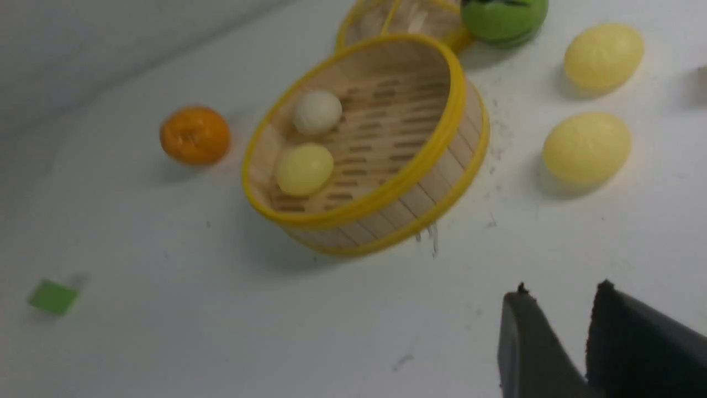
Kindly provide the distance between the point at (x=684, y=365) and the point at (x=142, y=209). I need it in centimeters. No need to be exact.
66 centimeters
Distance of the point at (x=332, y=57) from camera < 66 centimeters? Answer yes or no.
yes
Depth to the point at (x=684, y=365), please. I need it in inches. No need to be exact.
3 inches
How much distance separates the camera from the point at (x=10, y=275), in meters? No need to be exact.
0.76 meters
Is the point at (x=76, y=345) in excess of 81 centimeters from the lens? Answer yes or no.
no
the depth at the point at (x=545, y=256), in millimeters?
334 millimeters
